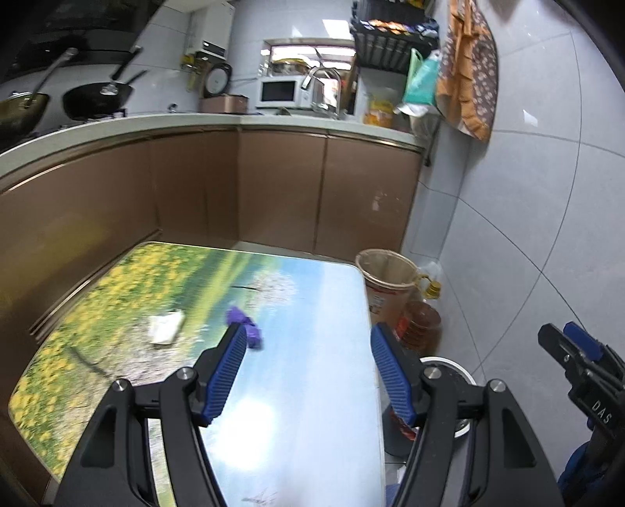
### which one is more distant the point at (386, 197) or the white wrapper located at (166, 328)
Farther: the point at (386, 197)

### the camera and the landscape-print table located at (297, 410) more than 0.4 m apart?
no

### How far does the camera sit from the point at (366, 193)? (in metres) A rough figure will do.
Depth: 1.10 m.

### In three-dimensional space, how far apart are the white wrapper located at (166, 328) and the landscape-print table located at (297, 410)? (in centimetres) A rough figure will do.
The distance is about 23 cm.

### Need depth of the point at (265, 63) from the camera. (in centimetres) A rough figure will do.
It's about 127 cm away.

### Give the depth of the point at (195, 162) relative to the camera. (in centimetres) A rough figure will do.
About 80 cm from the camera.

